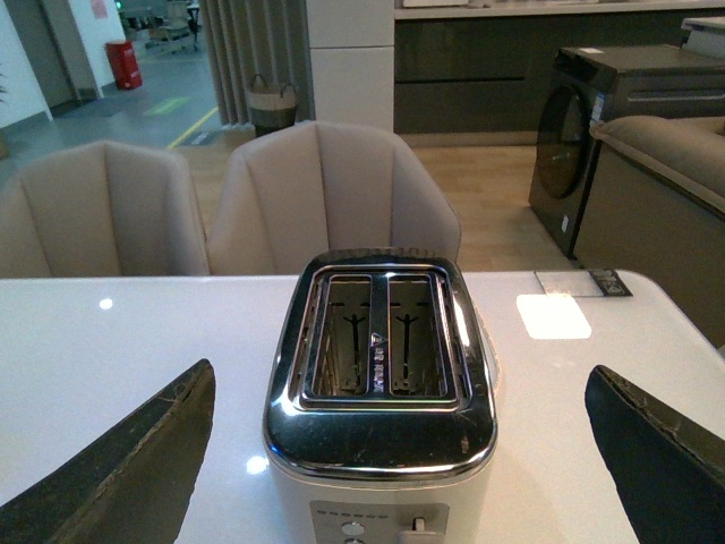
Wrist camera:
distance from pixel (105, 470) to the toaster at (380, 431): 22.2 cm.
nearer item, pixel (105, 470) vs the toaster at (380, 431): Pixel (105, 470).
pixel (197, 448) distance from lens: 9.1 cm.
more remote of pixel (629, 360) and pixel (395, 401): Pixel (629, 360).
